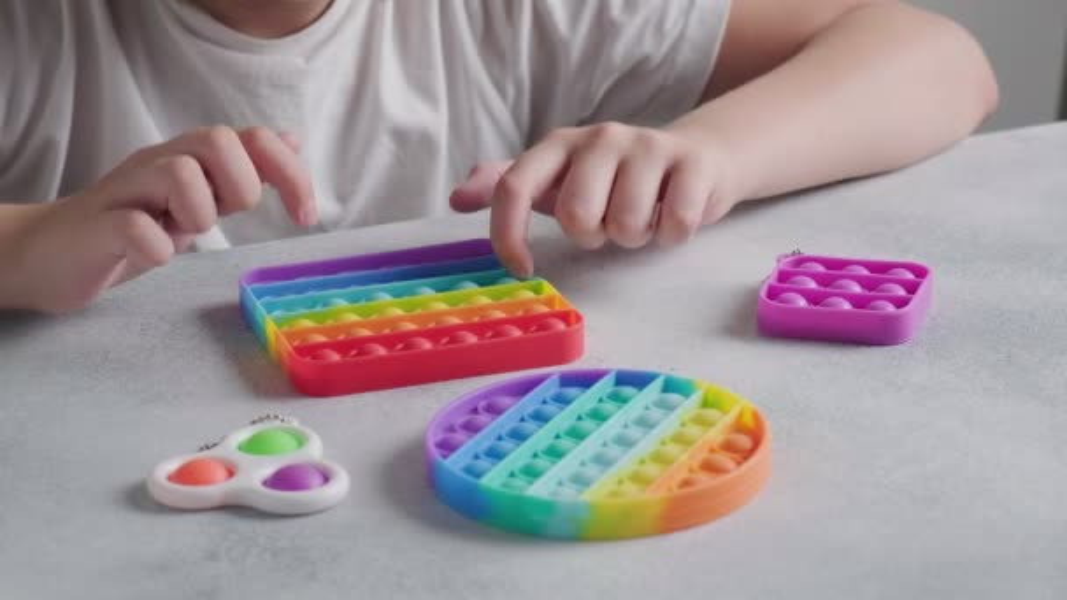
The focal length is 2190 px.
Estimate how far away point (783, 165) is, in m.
1.052
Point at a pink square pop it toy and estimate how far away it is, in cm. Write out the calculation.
Location: (845, 299)
Edge pixels: (759, 300), (929, 299)
Size in pixels = √((929 - 759)² + (300 - 299)²) = 170 px
True size ≈ 7.0 cm
Depth = focal length · true size / size in pixels = 2190 · 7.0 / 170 = 90.2 cm
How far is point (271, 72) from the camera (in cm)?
118.4
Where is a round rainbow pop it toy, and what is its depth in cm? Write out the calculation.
Location: (597, 455)
Edge pixels: (425, 455), (769, 451)
Size in pixels = √((769 - 425)² + (455 - 451)²) = 344 px
True size ≈ 12.2 cm
Depth = focal length · true size / size in pixels = 2190 · 12.2 / 344 = 77.7 cm
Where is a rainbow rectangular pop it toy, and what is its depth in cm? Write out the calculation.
Location: (406, 318)
Edge pixels: (244, 314), (581, 318)
Size in pixels = √((581 - 244)² + (318 - 314)²) = 337 px
True size ≈ 13.6 cm
Depth = focal length · true size / size in pixels = 2190 · 13.6 / 337 = 88.4 cm
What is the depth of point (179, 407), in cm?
84.4
